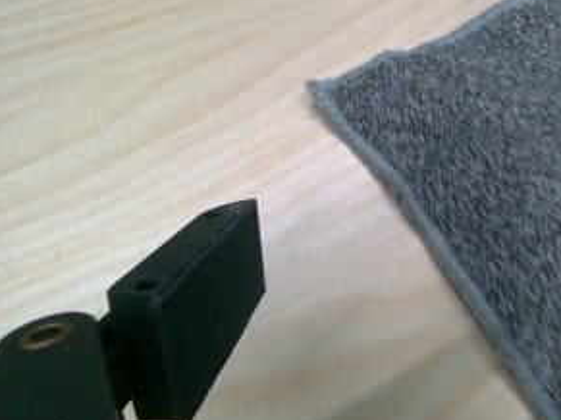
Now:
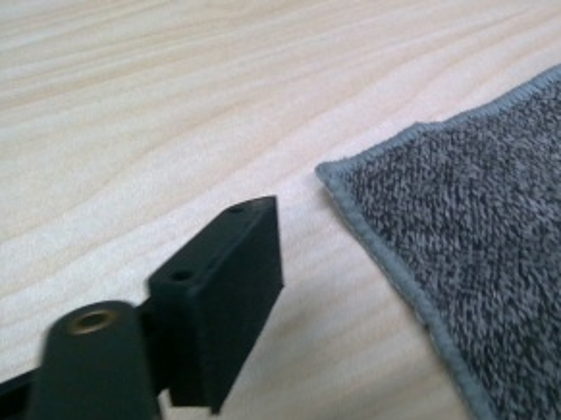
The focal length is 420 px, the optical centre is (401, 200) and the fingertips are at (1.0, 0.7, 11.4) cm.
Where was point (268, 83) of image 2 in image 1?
[262, 26]
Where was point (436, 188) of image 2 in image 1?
[403, 96]
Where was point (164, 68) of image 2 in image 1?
[173, 16]
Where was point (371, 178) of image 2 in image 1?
[351, 92]
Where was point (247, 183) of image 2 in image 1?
[251, 102]
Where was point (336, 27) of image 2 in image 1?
out of view
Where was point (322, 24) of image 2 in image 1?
out of view
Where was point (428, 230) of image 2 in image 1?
[399, 129]
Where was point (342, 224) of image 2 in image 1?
[330, 128]
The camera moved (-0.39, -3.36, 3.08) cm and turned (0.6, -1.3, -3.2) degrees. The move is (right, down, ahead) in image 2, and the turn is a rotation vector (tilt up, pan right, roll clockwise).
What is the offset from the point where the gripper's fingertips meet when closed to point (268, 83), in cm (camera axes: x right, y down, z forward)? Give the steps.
In image 1: (262, 26)
Lens distortion: small
With the camera's turn undone = (262, 26) rotated by (-0.6, 1.3, 3.2) degrees = (283, 25)
Parallax in y = 25 - 83 = -58 px
Pixels from centre = 25 - 200 = -175 px
Depth = (focal length * move down - pixels from centre * move ahead) / parallax = (420 * (-3.36) - (-175) * 3.08) / (-58) = (-1411.2 - (-539)) / (-58) = -872.2 / (-58) = 15.0 cm
Right of the camera = (x - centre x) * depth / focal length = (268 - 401) * 15.0 / 420 = -4.8 cm
Down from the camera = (y - centre y) * depth / focal length = (83 - 200) * 15.0 / 420 = -4.2 cm
Offset = (right, down, depth) - fingertips = (-4.8, -4.2, 15.0) - (1.0, 0.7, 11.4) = (-5.8, -4.9, 3.6) cm
Between the fingers? no
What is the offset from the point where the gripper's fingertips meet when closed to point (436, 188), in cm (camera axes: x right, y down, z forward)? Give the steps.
In image 1: (403, 96)
Lens distortion: small
With the camera's turn undone = (403, 96) rotated by (-0.6, 1.3, 3.2) degrees = (418, 101)
Parallax in y = 101 - 188 = -87 px
Pixels from centre = 101 - 200 = -99 px
Depth = (focal length * move down - pixels from centre * move ahead) / parallax = (420 * (-3.36) - (-99) * 3.08) / (-87) = (-1411.2 - (-304.92)) / (-87) = -1106.28 / (-87) = 12.7 cm
Right of the camera = (x - centre x) * depth / focal length = (436 - 401) * 12.7 / 420 = 1.1 cm
Down from the camera = (y - centre y) * depth / focal length = (188 - 200) * 12.7 / 420 = -0.4 cm
Offset = (right, down, depth) - fingertips = (1.1, -0.4, 12.7) - (1.0, 0.7, 11.4) = (0.1, -1.1, 1.3) cm
Between the fingers? no
